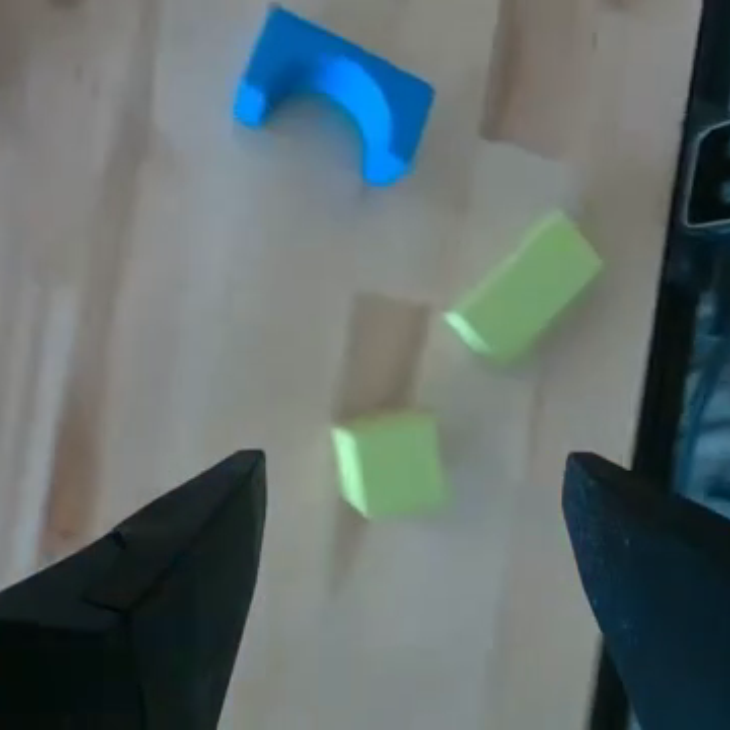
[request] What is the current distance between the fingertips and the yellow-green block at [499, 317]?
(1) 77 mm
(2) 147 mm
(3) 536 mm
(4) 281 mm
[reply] 2
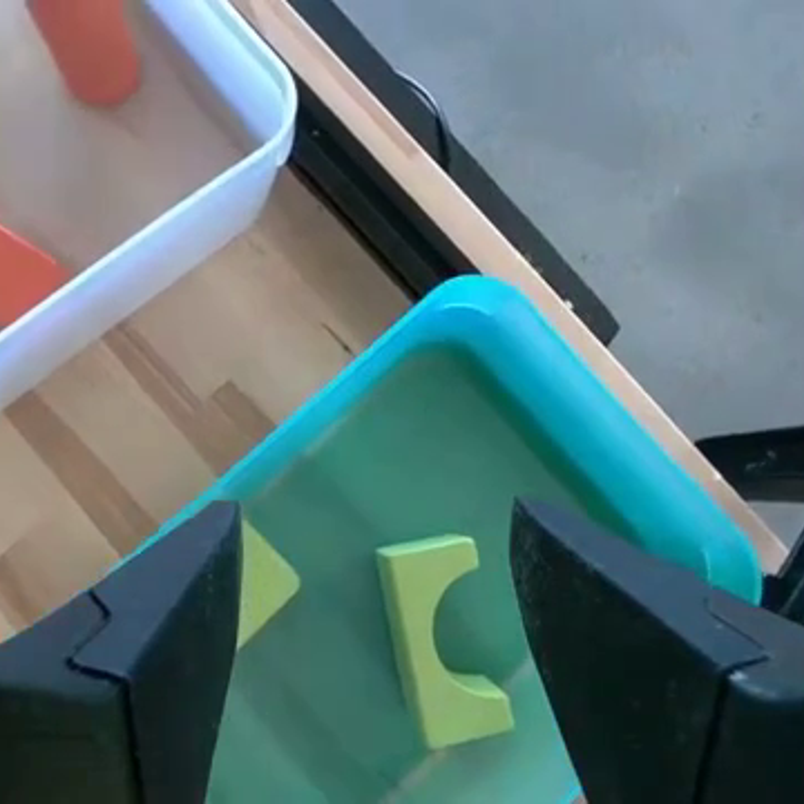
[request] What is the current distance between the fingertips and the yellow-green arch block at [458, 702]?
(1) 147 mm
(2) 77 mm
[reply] 1
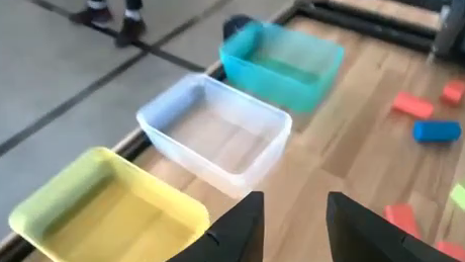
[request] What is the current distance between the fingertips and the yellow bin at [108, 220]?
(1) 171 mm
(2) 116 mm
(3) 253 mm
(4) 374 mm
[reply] 4
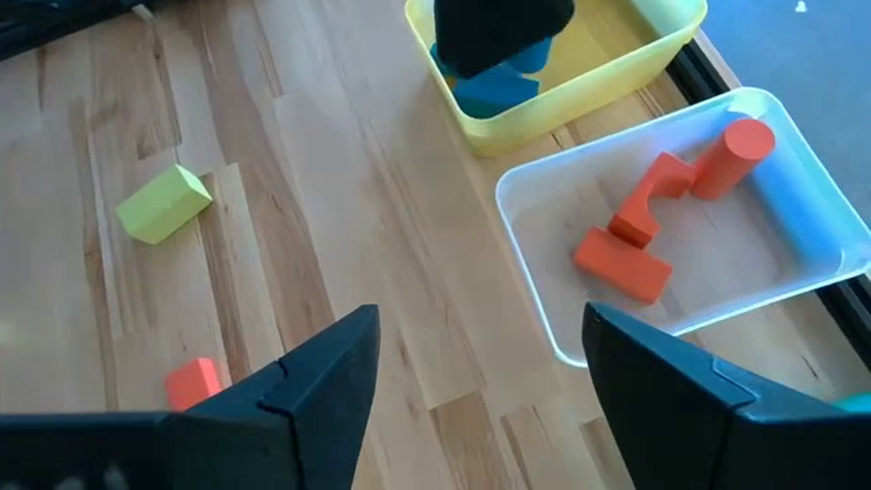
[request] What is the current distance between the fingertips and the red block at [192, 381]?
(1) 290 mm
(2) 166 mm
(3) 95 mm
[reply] 1
